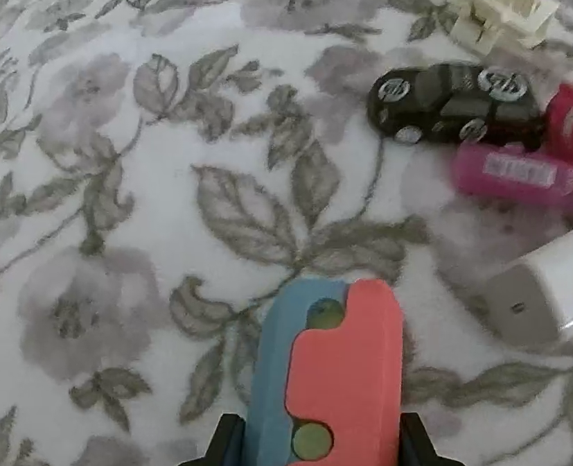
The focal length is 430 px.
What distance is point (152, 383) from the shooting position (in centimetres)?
14.1

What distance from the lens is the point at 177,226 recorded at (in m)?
0.17

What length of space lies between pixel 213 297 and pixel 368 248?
0.06 meters

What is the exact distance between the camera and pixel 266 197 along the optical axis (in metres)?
0.17

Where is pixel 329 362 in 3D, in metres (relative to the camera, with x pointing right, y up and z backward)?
(0.011, -0.033, -0.107)

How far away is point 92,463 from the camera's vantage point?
130mm

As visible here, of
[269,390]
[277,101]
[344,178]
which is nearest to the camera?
[269,390]

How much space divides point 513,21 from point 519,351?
6.12 inches

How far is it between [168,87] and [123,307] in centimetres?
11.2

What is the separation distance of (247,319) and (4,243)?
0.14 m

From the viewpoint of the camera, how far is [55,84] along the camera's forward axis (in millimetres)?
224

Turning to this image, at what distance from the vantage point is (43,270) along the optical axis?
0.553 ft

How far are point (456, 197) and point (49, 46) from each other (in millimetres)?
279

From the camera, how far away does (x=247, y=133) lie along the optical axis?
180 millimetres

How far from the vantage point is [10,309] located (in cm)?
16.3

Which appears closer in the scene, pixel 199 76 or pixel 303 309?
pixel 303 309

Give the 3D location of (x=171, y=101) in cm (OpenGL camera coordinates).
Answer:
(-5.6, 6.5, -19.7)

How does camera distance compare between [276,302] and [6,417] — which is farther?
[6,417]

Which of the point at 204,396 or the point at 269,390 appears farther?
the point at 204,396

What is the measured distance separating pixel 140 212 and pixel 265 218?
0.05m

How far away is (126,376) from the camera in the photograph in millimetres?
143

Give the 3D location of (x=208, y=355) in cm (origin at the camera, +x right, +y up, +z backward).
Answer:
(-2.8, -4.2, -14.2)

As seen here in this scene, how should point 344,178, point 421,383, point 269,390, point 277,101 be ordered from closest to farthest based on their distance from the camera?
point 269,390 → point 421,383 → point 344,178 → point 277,101
